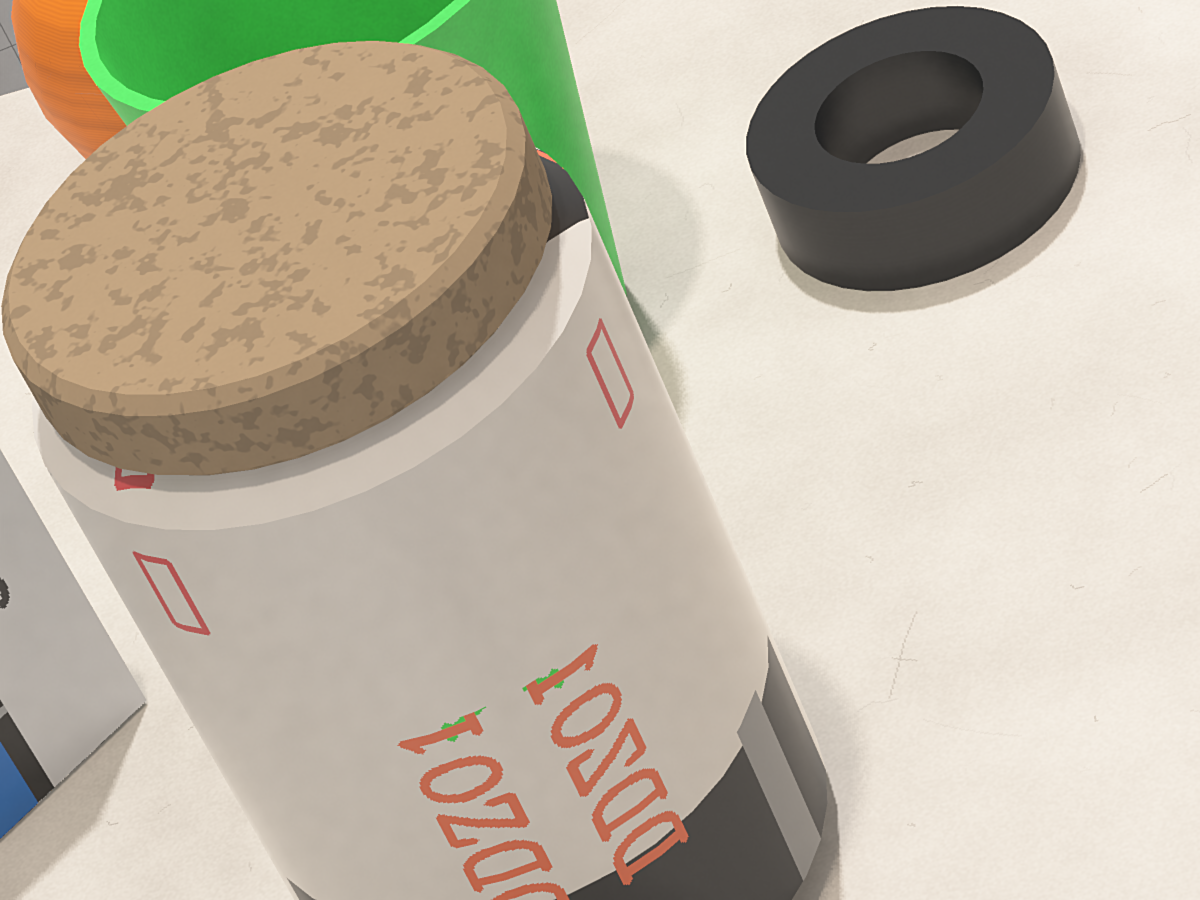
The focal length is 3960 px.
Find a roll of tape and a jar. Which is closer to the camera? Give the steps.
Roll of tape: pixel (933, 189), depth ~ 70.0 cm
Jar: pixel (407, 496), depth ~ 52.8 cm
Depths: 52.8 < 70.0
Closer: jar
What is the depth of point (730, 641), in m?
0.583
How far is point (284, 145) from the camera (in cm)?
55.6
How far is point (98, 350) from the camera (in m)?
0.534
